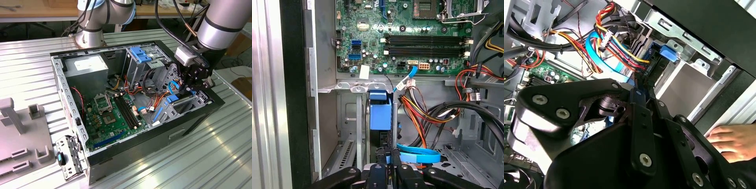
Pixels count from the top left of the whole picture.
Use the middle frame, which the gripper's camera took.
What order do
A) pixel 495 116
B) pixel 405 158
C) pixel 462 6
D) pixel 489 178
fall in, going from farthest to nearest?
1. pixel 462 6
2. pixel 489 178
3. pixel 495 116
4. pixel 405 158

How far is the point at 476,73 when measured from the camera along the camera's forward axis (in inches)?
9.83

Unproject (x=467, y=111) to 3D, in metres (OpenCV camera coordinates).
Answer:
(0.149, 0.025, 0.256)

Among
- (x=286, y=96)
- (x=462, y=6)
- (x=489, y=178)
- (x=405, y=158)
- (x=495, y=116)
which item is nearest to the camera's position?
(x=286, y=96)

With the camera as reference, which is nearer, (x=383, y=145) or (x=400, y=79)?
(x=383, y=145)

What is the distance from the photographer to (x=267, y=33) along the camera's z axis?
301mm

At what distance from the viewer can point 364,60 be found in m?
0.28

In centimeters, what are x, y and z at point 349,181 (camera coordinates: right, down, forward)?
(-1.8, 5.4, 9.8)

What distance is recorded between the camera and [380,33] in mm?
280

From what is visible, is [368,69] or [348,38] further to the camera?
[348,38]

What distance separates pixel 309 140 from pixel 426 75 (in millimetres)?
232

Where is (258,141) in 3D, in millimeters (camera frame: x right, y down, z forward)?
(-258, 98, 332)

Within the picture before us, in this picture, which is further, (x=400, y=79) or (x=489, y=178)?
(x=400, y=79)

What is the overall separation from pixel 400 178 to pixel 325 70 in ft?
0.63

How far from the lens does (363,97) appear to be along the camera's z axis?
164mm

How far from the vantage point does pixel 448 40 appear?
10.88 inches

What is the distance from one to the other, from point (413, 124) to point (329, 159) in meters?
0.17

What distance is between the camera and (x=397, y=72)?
28.9cm

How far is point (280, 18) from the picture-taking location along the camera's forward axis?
128 millimetres

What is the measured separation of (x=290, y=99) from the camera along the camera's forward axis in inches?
5.45

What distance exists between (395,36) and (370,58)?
0.06 m

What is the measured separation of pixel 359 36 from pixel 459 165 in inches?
10.97

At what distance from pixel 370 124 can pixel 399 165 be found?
0.05 metres
